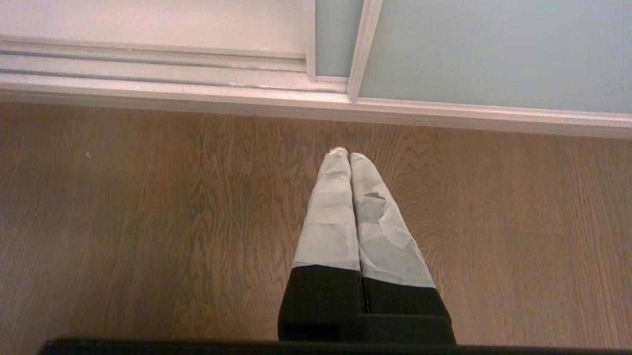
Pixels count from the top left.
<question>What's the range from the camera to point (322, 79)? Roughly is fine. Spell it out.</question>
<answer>Sixty-three centimetres.</answer>
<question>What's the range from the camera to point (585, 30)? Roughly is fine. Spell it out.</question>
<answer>Forty-one centimetres.</answer>
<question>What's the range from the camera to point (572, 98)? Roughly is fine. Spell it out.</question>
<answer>Fifty-eight centimetres.</answer>
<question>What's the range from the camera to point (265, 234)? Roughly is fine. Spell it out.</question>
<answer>Sixty-five centimetres.</answer>
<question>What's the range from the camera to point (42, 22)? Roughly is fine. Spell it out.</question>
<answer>Sixty-five centimetres.</answer>
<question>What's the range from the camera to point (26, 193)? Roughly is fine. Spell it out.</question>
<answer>Sixty-five centimetres.</answer>
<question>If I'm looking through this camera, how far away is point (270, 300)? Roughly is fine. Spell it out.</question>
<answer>Sixty-three centimetres.</answer>
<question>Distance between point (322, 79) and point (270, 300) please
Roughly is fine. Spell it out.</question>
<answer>Forty-five centimetres.</answer>
